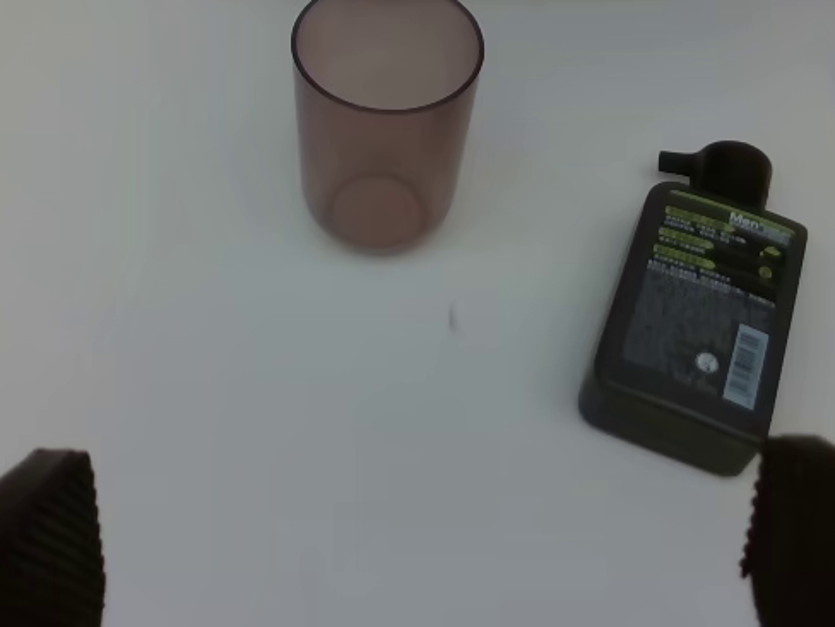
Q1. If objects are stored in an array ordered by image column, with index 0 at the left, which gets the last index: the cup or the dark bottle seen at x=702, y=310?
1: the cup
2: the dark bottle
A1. 2

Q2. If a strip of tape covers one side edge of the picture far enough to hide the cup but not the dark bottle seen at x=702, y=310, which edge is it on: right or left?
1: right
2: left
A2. 2

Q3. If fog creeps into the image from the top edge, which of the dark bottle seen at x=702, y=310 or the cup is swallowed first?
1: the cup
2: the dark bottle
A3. 1

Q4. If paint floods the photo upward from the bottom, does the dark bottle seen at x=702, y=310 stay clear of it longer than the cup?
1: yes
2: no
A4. 2

